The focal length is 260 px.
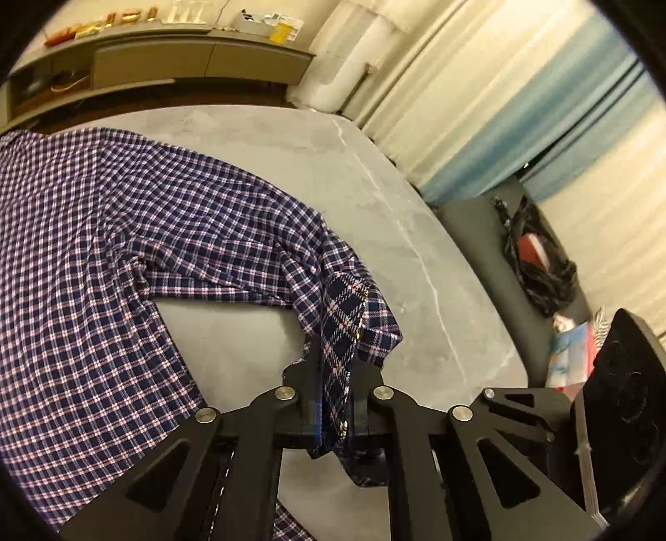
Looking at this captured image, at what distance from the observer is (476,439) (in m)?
0.055

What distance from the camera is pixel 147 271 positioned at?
0.485 ft

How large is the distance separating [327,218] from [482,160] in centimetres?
141.4

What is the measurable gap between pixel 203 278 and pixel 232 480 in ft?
0.466

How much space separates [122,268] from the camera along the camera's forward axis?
0.445 feet

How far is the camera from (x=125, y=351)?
0.117m

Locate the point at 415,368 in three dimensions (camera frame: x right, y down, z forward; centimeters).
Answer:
(7.4, 8.0, 21.2)

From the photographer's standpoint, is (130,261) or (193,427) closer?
(193,427)

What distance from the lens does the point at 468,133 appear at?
1.160 metres

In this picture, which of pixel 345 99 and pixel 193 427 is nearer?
pixel 193 427

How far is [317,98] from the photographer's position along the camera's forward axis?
1309mm

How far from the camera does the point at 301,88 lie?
126.7 cm

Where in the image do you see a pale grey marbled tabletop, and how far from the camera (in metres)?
(416, 233), 0.311 metres

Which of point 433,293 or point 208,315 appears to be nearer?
point 208,315

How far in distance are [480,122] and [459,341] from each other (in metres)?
1.428

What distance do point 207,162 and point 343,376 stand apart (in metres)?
0.224

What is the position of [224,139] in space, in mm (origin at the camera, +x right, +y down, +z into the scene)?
(-119, -153, 241)

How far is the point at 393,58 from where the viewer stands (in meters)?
1.140
